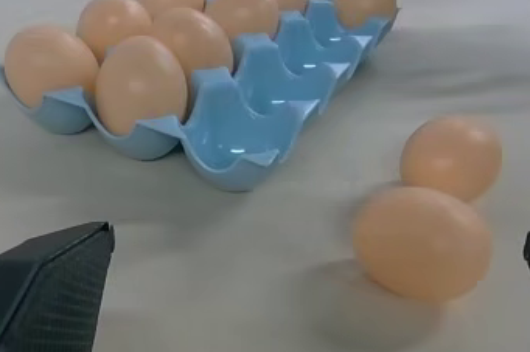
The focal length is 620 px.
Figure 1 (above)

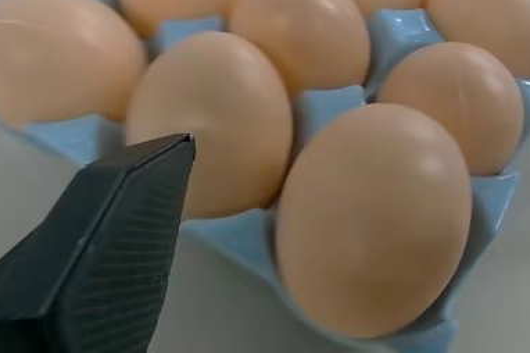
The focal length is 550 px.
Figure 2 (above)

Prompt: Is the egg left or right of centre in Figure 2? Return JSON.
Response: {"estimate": "right"}

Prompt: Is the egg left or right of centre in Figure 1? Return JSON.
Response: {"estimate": "left"}

